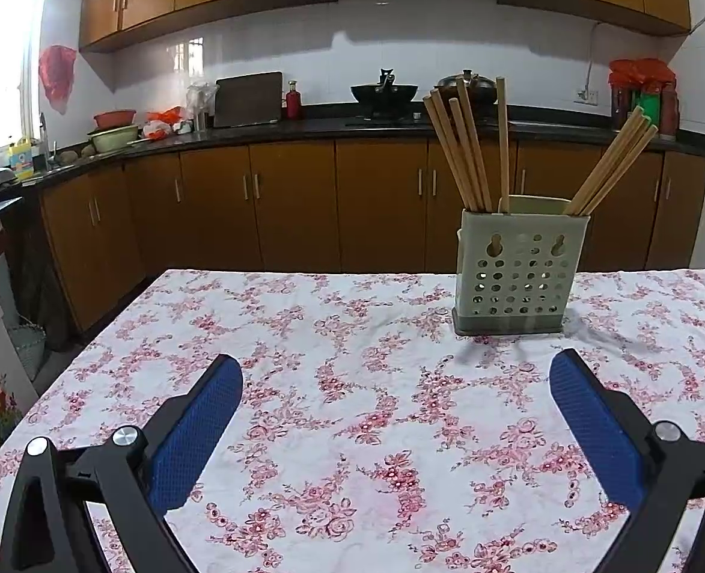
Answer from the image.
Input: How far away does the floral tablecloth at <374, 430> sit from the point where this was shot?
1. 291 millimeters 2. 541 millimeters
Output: 1
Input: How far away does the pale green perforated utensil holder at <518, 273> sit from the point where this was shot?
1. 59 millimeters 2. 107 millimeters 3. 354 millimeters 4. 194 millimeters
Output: 3
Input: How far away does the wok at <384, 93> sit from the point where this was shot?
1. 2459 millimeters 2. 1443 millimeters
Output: 2
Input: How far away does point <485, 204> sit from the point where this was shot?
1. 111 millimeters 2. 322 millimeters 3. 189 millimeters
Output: 2
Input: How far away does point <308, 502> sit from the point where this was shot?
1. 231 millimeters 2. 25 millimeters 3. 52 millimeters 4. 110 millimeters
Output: 1
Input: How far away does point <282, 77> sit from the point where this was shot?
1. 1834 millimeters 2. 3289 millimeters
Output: 1
